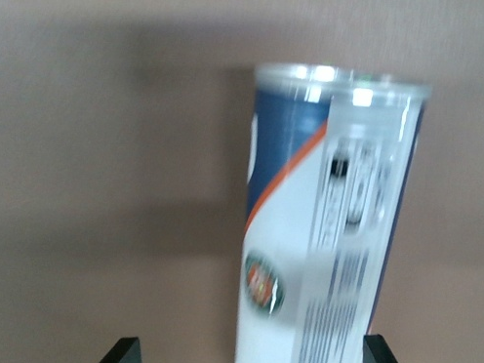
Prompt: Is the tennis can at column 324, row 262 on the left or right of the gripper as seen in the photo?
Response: right

